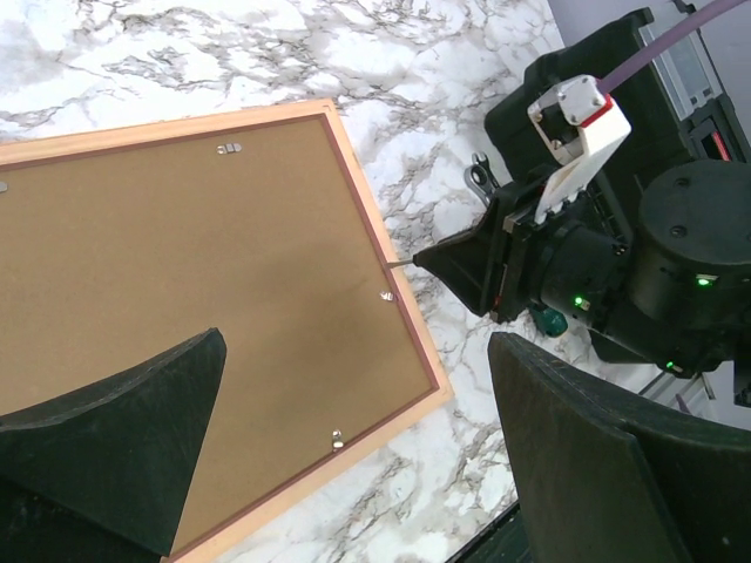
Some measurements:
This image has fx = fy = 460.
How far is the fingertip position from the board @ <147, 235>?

approx. 28.7 cm

